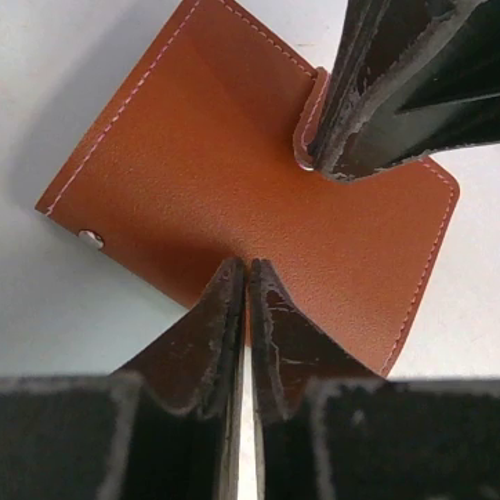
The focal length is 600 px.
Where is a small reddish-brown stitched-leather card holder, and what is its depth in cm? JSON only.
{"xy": [183, 181], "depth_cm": 15.3}
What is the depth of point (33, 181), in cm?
15.4
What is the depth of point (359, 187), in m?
0.174
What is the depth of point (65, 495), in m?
0.029
